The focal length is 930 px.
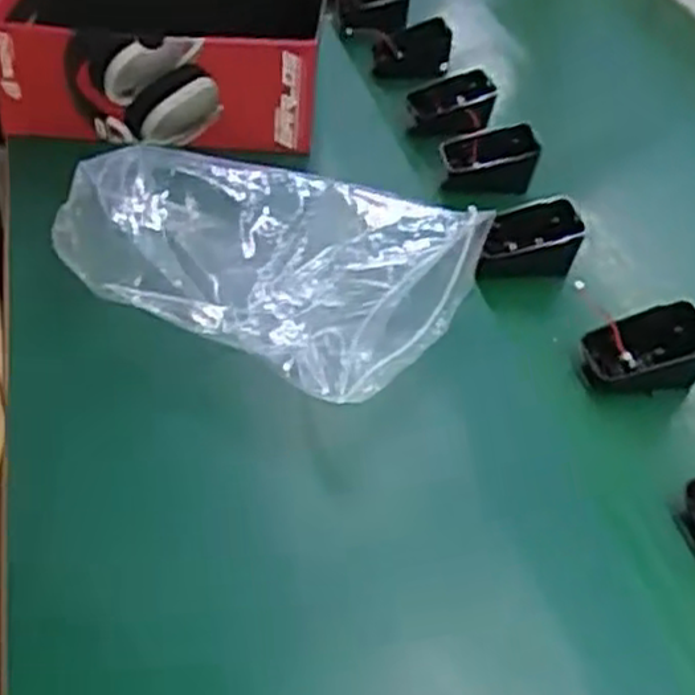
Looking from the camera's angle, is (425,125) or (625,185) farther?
(625,185)

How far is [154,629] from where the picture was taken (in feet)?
1.858

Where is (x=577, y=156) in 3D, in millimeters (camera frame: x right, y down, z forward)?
(279, -232, 1173)

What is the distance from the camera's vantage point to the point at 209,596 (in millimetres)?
562

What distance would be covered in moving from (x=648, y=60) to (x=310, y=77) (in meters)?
0.667

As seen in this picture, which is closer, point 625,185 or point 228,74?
point 228,74

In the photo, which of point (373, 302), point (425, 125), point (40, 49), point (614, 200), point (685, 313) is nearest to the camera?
point (373, 302)

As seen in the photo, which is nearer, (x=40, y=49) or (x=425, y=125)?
(x=40, y=49)

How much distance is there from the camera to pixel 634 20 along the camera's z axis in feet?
4.077

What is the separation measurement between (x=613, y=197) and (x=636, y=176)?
4.2 centimetres

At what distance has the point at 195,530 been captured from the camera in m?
0.550

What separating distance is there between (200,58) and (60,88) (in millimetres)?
109

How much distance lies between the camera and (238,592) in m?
0.562

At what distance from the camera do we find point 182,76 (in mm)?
662

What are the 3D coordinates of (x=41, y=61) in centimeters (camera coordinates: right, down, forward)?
(-21.5, -20.1, 64.8)

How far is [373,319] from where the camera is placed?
0.524 m

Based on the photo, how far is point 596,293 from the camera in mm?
626

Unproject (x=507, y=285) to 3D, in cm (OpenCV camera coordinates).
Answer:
(10.7, -4.2, 64.4)

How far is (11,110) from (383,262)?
332 mm

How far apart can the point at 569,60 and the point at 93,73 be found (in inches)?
29.48

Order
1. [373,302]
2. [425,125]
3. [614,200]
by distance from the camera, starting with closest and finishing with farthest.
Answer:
1. [373,302]
2. [425,125]
3. [614,200]

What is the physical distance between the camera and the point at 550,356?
0.591 m

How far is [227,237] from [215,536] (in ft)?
0.626
